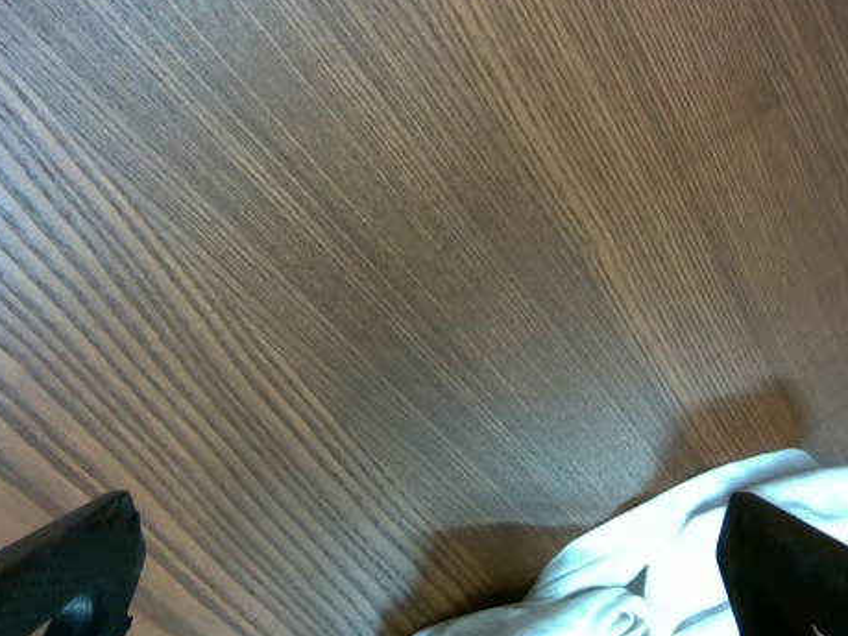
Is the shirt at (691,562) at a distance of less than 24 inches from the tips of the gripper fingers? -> Yep.
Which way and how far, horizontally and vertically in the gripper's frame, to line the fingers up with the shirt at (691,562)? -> 5.0 inches right, then 6.7 inches down.
